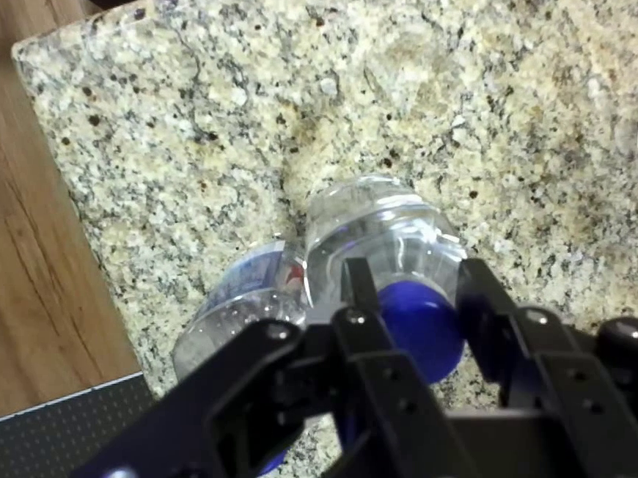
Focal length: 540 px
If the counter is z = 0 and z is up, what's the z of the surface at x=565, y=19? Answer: It's 0.000 m up.
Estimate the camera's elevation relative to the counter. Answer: It's 0.342 m up.
